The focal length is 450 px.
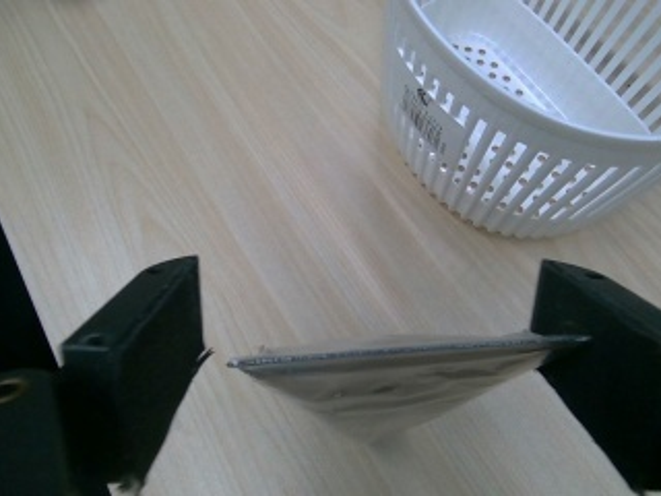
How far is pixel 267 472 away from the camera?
19.9cm

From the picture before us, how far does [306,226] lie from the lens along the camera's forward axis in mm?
241

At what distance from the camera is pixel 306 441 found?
0.204 meters

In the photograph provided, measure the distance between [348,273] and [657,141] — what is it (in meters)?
0.138

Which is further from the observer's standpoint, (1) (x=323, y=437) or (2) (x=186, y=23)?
(2) (x=186, y=23)

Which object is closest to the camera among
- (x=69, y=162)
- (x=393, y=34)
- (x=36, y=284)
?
(x=393, y=34)

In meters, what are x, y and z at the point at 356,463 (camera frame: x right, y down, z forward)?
(0.011, 0.096, 0.200)

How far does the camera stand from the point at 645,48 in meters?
0.207

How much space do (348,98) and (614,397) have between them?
0.229 metres

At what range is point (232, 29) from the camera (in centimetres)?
29.0

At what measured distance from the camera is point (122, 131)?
26.3cm

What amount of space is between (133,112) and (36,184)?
0.226ft

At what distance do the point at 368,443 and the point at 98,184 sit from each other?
0.200 m

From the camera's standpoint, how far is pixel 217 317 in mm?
224

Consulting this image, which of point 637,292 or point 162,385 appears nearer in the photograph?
point 162,385

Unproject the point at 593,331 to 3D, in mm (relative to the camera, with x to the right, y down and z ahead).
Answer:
(46, 15, 79)

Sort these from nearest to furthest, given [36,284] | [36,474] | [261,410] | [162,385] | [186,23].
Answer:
[36,474]
[162,385]
[261,410]
[36,284]
[186,23]

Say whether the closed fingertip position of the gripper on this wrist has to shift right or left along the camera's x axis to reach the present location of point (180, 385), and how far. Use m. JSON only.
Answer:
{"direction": "left", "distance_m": 0.036}

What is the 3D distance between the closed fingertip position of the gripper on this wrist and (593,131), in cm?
9.1

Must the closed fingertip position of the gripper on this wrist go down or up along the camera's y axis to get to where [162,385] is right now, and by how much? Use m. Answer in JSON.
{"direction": "down", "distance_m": 0.018}

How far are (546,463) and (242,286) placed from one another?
16.3cm

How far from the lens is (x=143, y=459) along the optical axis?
2.86 inches

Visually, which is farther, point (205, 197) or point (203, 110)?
point (203, 110)

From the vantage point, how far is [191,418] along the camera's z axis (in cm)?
20.8

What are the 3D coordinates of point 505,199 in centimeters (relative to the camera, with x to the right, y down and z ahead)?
(8.0, -2.2, 20.7)

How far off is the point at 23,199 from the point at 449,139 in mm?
231

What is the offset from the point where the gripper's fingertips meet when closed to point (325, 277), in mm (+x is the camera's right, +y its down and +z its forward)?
(-9, 9, 118)
